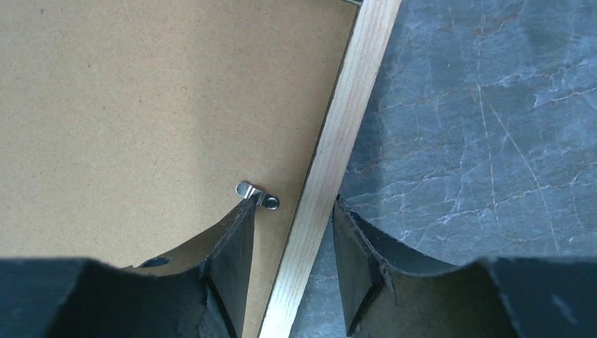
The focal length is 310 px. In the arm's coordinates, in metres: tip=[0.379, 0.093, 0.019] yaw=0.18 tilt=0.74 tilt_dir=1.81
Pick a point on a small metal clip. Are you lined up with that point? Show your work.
Small metal clip: at (247, 190)
Going straight down, the gripper lands at: (294, 201)
Error right in the image ≈ -0.023 m
Error up in the image ≈ 0.005 m
Image right, in the arm's axes = (cos(yaw), sin(yaw)) = (cos(0.18), sin(0.18)) = (0.984, 0.179)
Image up, in the arm's axes = (-sin(yaw), cos(yaw)) = (-0.179, 0.984)
Move = error right · image right + error up · image up = -0.023 · (0.984, 0.179) + 0.005 · (-0.179, 0.984) = (-0.024, 0.001) m
Goal = tip + move = (0.379, 0.093) + (-0.024, 0.001) = (0.355, 0.094) m
Distance to move = √((-0.024)² + 0.001²) = 0.024 m
Lined up (within 0.02 m)? 0.024 ≥ 0.02, so no
